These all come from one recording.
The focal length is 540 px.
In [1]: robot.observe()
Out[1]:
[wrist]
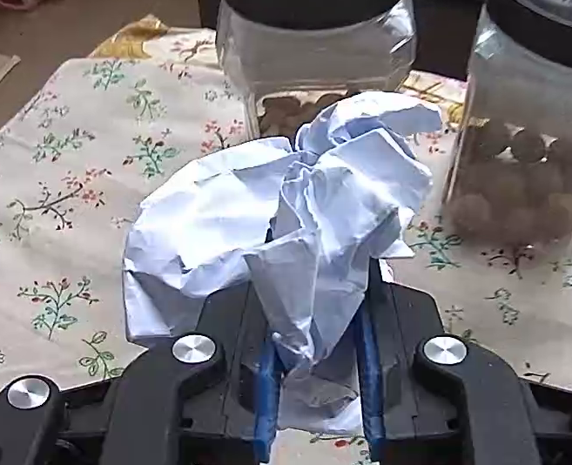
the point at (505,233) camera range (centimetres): 30
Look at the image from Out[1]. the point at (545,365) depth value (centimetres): 26
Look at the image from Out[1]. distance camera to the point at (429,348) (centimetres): 8
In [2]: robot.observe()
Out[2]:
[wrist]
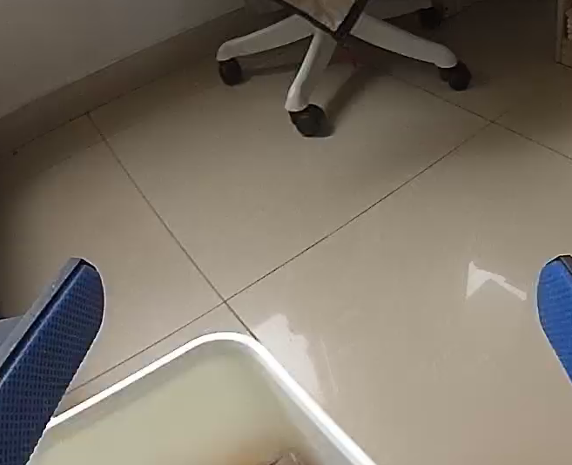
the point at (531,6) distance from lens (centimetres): 126
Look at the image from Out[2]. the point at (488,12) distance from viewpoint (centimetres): 126
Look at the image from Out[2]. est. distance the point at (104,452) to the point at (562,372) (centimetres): 51
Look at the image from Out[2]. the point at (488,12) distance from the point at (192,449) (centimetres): 128
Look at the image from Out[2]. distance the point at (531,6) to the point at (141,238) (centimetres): 116
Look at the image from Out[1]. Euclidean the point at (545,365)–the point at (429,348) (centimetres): 22
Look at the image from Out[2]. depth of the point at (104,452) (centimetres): 39
